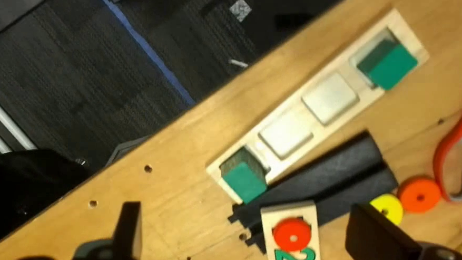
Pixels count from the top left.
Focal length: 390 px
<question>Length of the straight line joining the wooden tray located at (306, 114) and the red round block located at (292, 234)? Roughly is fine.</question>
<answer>0.12 m</answer>
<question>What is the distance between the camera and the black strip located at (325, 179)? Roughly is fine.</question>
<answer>0.38 m</answer>
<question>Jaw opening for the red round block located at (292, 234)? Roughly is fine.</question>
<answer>0.04 m</answer>
